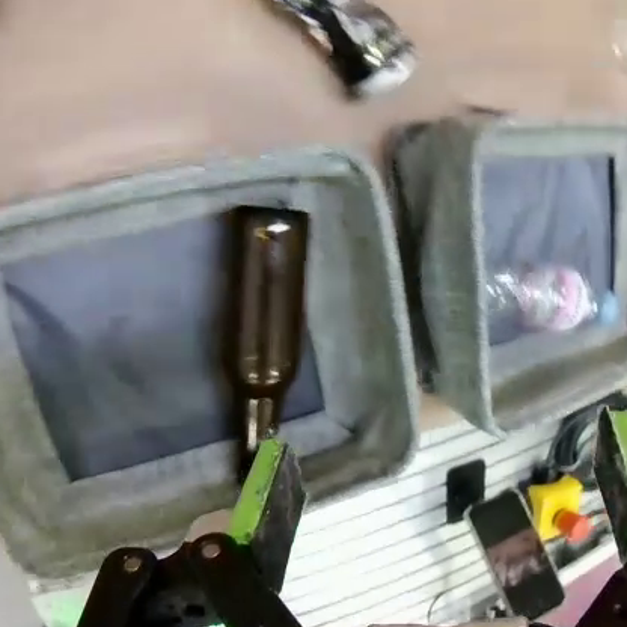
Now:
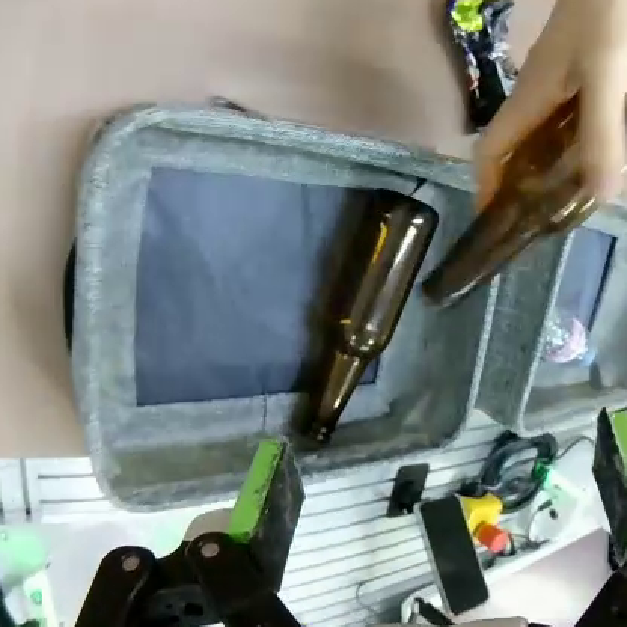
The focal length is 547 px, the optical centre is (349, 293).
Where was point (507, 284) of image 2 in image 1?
[433, 264]
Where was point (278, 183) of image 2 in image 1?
[128, 236]
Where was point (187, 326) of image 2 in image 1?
[88, 399]
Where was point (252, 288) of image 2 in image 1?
[141, 347]
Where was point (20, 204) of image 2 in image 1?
out of view
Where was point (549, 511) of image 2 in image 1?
out of view
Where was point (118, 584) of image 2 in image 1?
on the gripper
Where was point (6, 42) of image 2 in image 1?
out of view
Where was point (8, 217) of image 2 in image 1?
out of view
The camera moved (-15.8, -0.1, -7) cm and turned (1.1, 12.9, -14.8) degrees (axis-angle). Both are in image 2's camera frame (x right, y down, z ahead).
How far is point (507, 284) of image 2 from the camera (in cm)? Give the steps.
In image 1: (433, 264)
Lens distortion: small
Without the rotation = (433, 264) rotated by (-1.1, -12.9, 14.8) degrees = (314, 281)
Shift in x = 314 - 507 = -193 px
Pixels from centre = 314 - 349 = -35 px
Depth = (focal length · move right - pixels from centre · move ahead) / shift = (547 · (-15.8) - (-35) · (-7)) / (-193) = (-8642.6 - 245) / (-193) = -8887.6 / (-193) = 46.0 cm
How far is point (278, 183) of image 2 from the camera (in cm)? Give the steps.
In image 1: (128, 236)
Lens distortion: too large to triangulate
Depth ≈ 37.8 cm
